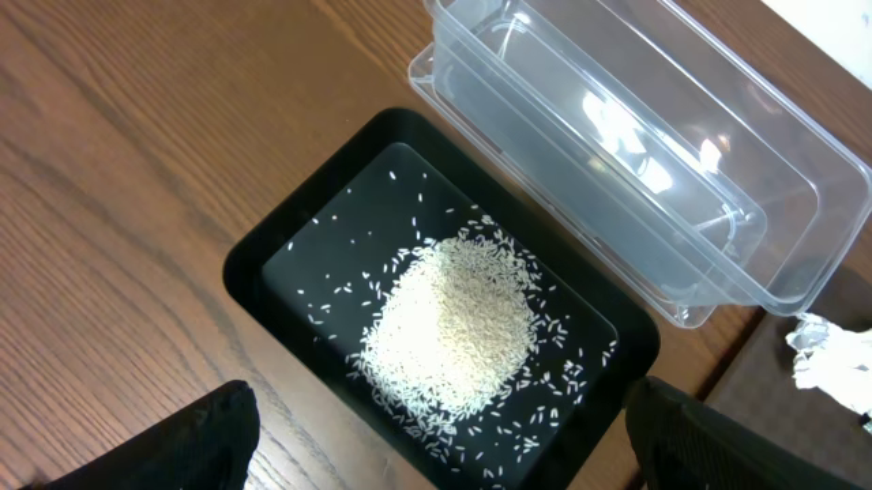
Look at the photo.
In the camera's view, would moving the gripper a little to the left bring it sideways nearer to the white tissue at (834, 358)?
no

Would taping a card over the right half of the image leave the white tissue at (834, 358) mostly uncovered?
no

